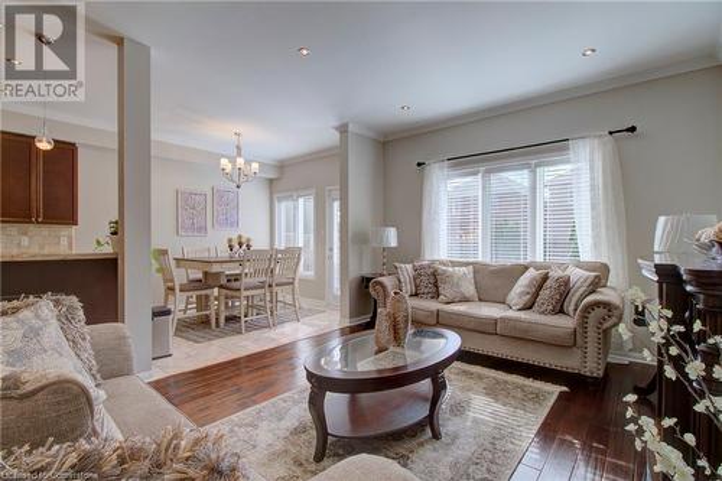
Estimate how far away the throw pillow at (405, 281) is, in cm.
399.1
